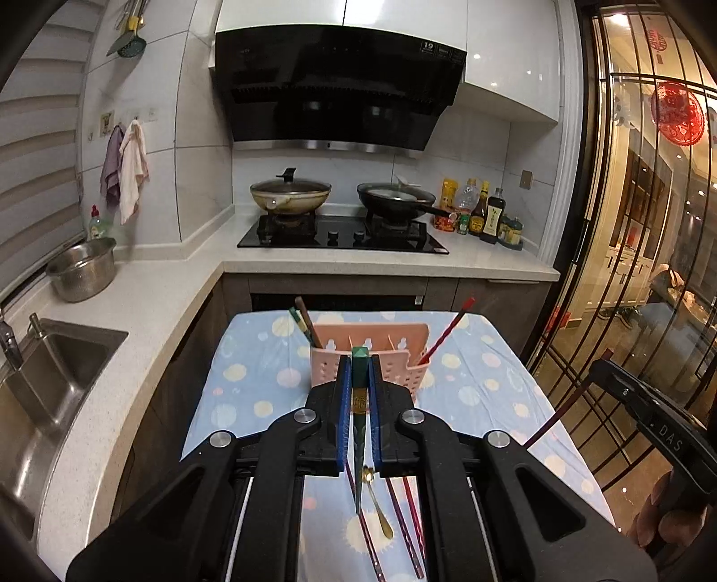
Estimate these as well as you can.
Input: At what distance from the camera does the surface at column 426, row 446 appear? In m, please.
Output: 0.062 m
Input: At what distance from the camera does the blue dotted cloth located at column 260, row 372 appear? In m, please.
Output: 0.484 m
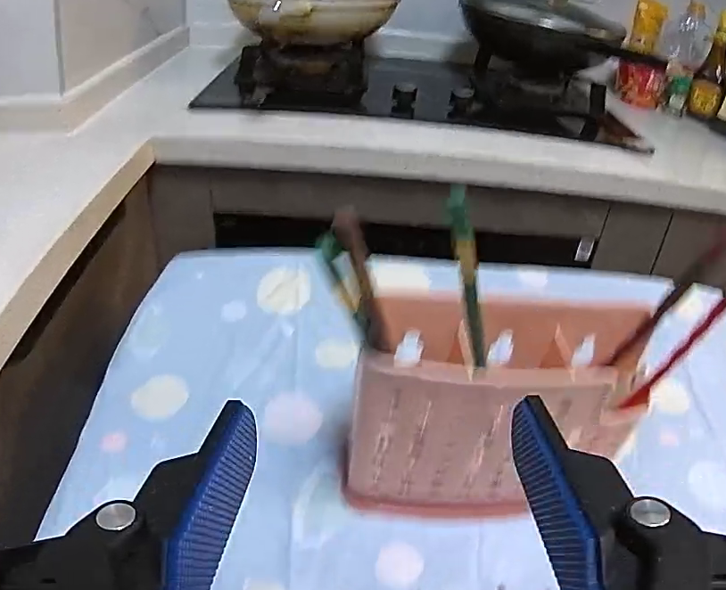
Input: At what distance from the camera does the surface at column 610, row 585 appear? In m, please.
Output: 0.064 m
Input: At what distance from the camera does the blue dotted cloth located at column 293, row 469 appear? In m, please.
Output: 0.372 m
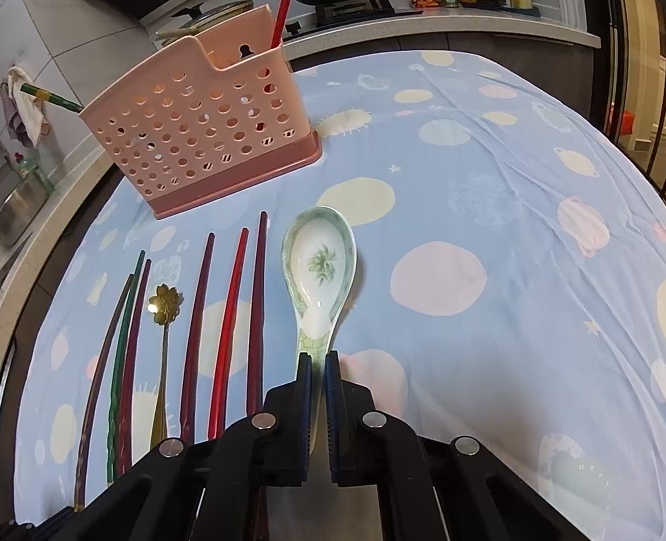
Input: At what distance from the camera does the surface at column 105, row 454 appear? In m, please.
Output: 0.121 m
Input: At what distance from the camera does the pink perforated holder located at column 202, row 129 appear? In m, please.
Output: 0.203 m
